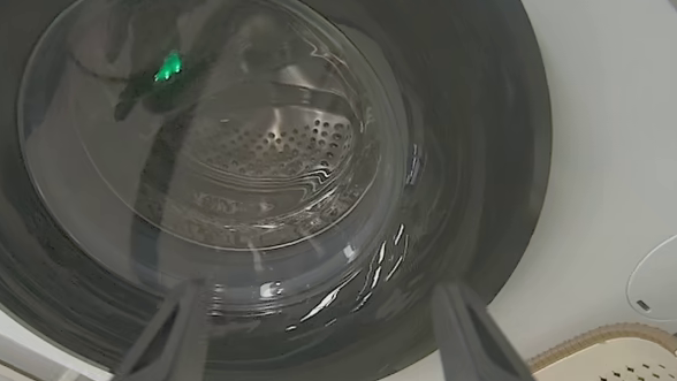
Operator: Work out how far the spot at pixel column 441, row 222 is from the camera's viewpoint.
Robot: 41.5 cm
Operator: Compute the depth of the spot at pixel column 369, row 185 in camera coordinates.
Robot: 45.8 cm
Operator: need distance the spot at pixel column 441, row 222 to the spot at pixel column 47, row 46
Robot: 30.6 cm
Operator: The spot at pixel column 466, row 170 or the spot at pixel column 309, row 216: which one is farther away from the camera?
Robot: the spot at pixel column 309, row 216
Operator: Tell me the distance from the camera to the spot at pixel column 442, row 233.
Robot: 41.8 cm
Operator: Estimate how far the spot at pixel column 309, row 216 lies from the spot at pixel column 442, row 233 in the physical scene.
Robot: 12.3 cm
